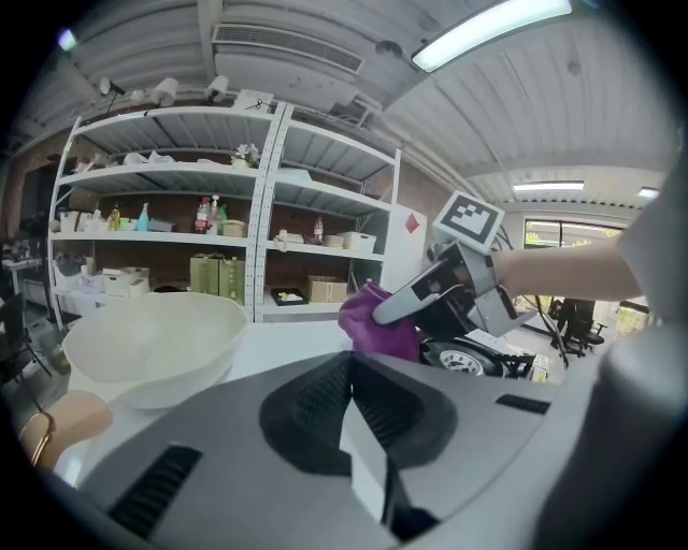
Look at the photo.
the cloth at column 376, row 328 camera distance: 0.2 m
the spot at pixel column 319, row 272 depth: 1.8 m
which farther the spot at pixel column 435, row 278 vs the spot at pixel column 398, row 193: The spot at pixel column 398, row 193
